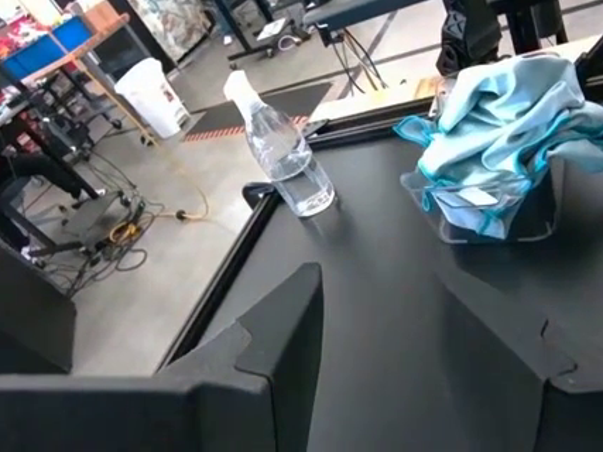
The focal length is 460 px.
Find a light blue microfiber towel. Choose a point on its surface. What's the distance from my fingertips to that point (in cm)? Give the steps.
Where the fingertips would meet: pixel (378, 282), depth: about 11.0 cm
Light blue microfiber towel: pixel (518, 119), depth: about 48.1 cm
Forward = object depth - fingertip depth = 48.1 - 11.0 = 37.1 cm
Right of the fingertips: about 18.3 cm
Down from the fingertips: about -10.7 cm
Distance = sqrt(forward^2 + right^2 + down^2) = sqrt(37.1^2 + 18.3^2 + (-10.7)^2) = 42.7 cm
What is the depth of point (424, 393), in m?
0.453
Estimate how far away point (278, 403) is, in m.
0.063
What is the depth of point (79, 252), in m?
3.185
